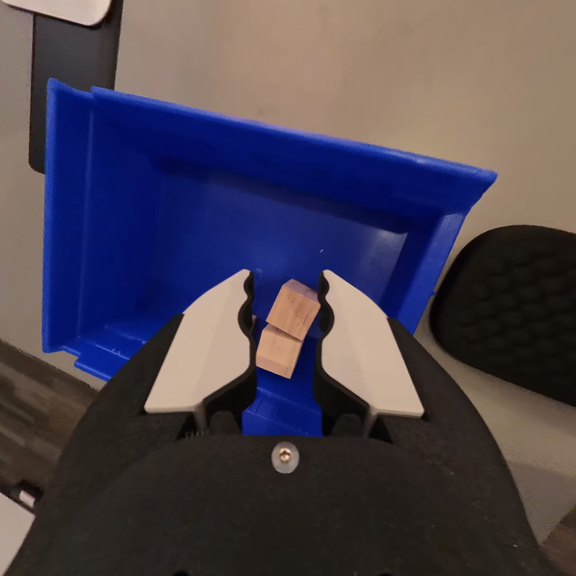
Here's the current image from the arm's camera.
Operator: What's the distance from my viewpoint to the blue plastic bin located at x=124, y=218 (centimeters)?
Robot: 23.7 cm
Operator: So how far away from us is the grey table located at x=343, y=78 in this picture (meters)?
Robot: 0.210 m
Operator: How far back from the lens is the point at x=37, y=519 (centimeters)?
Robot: 4.4 cm
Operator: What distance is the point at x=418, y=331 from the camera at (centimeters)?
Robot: 23.3 cm
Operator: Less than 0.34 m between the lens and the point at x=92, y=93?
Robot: Yes
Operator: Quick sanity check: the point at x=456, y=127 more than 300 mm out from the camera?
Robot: No
